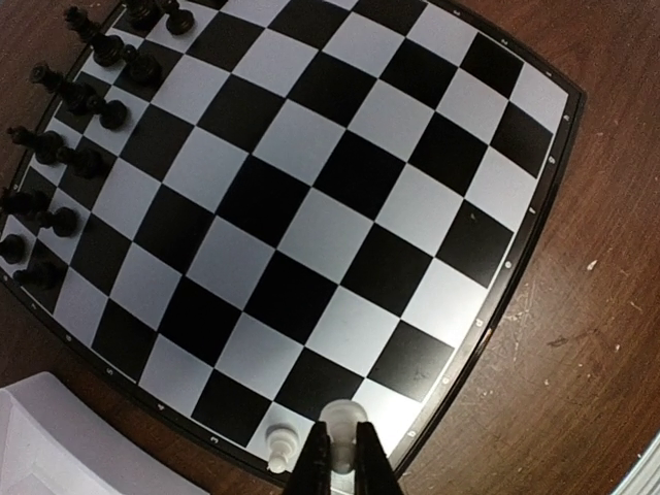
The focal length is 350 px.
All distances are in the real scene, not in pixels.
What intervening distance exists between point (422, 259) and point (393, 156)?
0.159ft

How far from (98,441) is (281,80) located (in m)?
0.21

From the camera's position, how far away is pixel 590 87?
176mm

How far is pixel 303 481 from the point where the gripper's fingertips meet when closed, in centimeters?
3.1

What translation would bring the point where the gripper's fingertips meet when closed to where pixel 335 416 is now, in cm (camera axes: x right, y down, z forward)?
(-0.2, -0.5, 0.5)

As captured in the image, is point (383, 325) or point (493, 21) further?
point (493, 21)

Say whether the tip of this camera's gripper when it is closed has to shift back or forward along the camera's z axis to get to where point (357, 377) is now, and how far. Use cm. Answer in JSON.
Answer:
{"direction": "forward", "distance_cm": 5.9}

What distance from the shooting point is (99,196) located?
0.15m

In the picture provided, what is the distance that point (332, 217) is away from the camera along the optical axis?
0.15 meters

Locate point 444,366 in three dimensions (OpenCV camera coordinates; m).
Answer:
(0.050, 0.051, 0.153)

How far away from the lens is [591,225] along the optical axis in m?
0.17

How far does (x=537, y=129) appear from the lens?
0.512ft

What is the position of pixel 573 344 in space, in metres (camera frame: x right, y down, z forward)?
(0.144, 0.053, 0.175)

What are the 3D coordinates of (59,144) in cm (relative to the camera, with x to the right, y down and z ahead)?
(-15.5, -6.2, 14.2)

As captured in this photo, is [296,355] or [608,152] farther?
[608,152]

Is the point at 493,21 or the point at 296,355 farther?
the point at 493,21

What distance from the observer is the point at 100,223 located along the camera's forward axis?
0.479ft

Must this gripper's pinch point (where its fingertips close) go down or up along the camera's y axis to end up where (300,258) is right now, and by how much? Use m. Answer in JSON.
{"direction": "up", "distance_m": 0.053}

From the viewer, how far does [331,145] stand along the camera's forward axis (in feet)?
0.49

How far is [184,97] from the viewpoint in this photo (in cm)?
14.8

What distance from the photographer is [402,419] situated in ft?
0.50

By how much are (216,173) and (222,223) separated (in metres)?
0.02

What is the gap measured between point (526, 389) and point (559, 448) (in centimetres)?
6.2

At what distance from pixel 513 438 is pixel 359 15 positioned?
0.839 ft

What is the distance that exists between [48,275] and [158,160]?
0.09 metres
